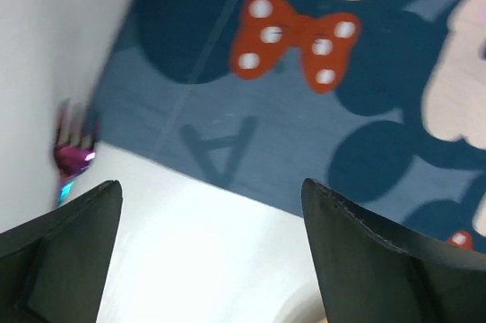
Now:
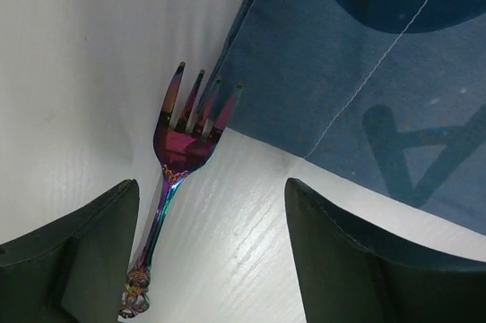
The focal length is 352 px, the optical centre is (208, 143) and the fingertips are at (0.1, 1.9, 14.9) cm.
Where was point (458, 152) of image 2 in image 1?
[238, 151]
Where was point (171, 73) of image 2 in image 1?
[61, 106]
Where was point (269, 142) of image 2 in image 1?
[128, 149]
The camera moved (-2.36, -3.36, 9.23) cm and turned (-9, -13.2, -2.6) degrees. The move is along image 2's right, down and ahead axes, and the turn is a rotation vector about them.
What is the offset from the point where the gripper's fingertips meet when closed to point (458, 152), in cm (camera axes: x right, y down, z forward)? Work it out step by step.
Match in image 1: (238, 151)
Lens distortion: small
Without the rotation = (238, 151) rotated by (9, 13.2, 2.6) degrees = (325, 98)
Disparity in x = 325 - 458 = -133 px
Pixels from centre = 325 - 208 = 117 px
Depth = (focal length * move right - pixels from centre * move ahead) / disparity = (352 * (-2.36) - 117 * 9.23) / (-133) = (-830.72 - 1079.91) / (-133) = -1910.63 / (-133) = 14.4 cm
Right of the camera ~ 10.4 cm
Down from the camera ~ 0.4 cm
Offset = (right, down, depth) - fingertips = (10.4, 0.4, 14.4) - (0.1, 1.9, 14.9) = (10.3, -1.5, -0.5) cm
Between the fingers? no
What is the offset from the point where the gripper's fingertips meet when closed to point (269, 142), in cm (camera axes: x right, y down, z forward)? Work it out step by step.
Match in image 1: (128, 149)
Lens distortion: small
Without the rotation = (128, 149) rotated by (9, 13.2, 2.6) degrees = (211, 92)
Disparity in x = 211 - 269 = -58 px
Pixels from centre = 211 - 208 = 3 px
Depth = (focal length * move right - pixels from centre * move ahead) / disparity = (352 * (-2.36) - 3 * 9.23) / (-58) = (-830.72 - 27.69) / (-58) = -858.41 / (-58) = 14.8 cm
Right of the camera = (x - centre x) * depth / focal length = (269 - 208) * 14.8 / 352 = 2.6 cm
Down from the camera = (y - centre y) * depth / focal length = (142 - 143) * 14.8 / 352 = 0.0 cm
Offset = (right, down, depth) - fingertips = (2.6, 0.0, 14.8) - (0.1, 1.9, 14.9) = (2.5, -1.9, -0.1) cm
Between the fingers? maybe
